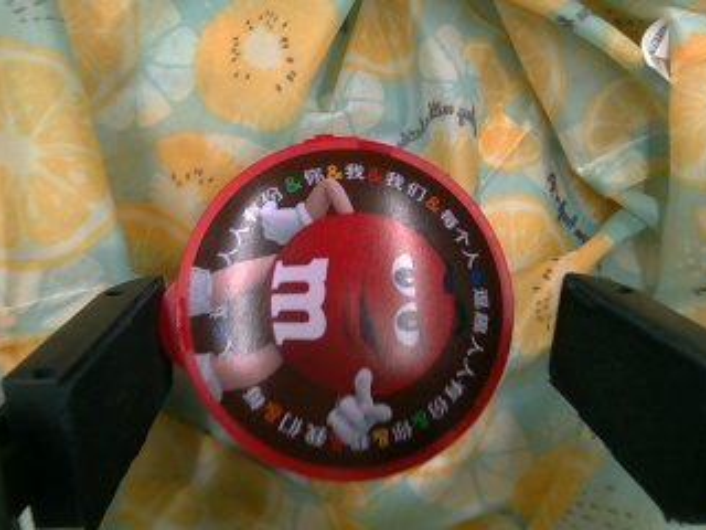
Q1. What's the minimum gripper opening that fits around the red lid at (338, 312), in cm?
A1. approx. 5.5 cm

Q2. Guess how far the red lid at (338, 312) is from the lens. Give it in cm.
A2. approx. 7.3 cm

